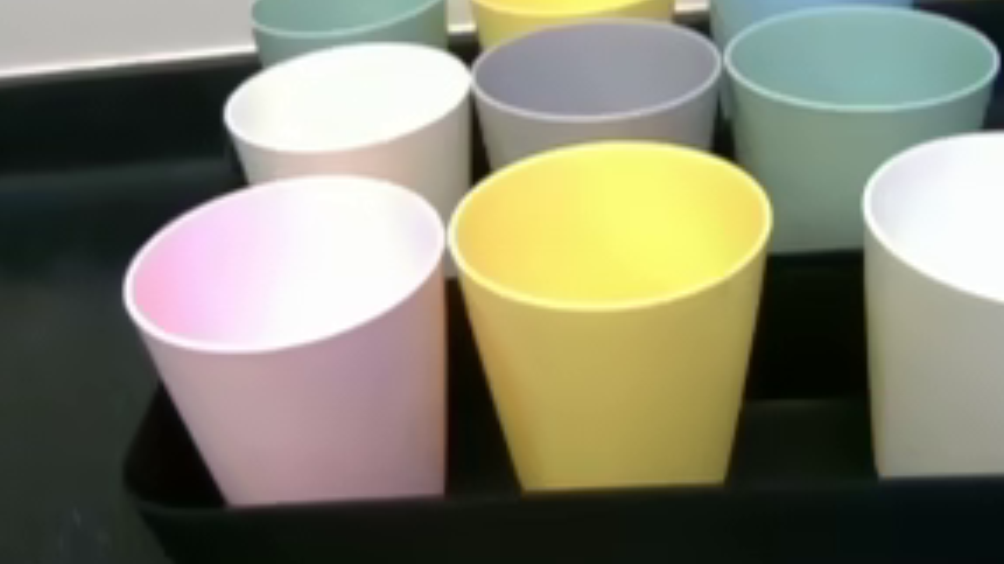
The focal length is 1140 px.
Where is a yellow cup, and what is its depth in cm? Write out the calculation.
Location: (613, 232)
Opposite edges: (607, 145), (620, 485)
Size in the image = sqrt((620 - 607)^2 + (485 - 145)^2) = 340 px
Physical size ≈ 8.7 cm
Depth = focal length * physical size / size in the image = 1140 * 8.7 / 340 = 29.2 cm
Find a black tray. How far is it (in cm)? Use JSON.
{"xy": [816, 530], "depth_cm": 26.5}
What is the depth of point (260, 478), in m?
0.268
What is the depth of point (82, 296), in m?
0.436
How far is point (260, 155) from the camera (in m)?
0.342
